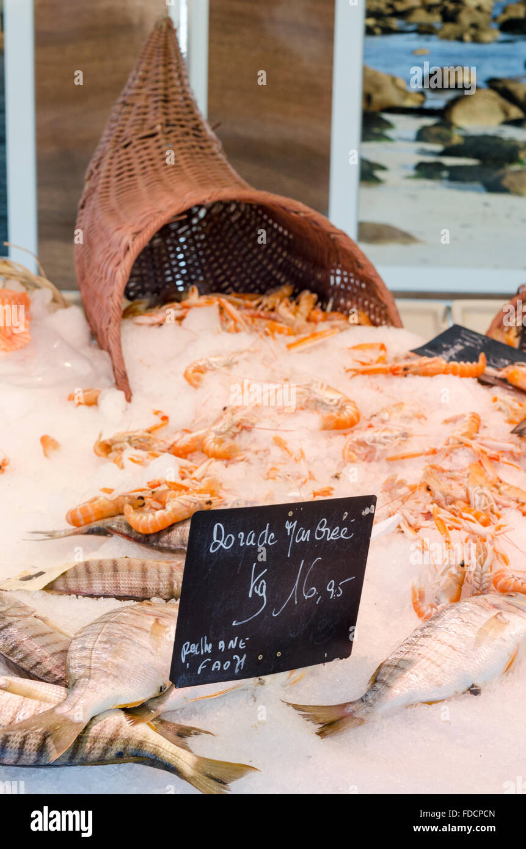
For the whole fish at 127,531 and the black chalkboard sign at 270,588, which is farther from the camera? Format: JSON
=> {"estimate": "whole fish"}
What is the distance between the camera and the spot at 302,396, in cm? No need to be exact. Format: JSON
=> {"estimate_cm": 143}
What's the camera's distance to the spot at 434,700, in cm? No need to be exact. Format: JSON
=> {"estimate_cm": 92}
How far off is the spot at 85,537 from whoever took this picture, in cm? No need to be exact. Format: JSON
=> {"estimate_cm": 118}
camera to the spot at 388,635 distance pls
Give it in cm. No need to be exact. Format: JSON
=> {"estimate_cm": 103}
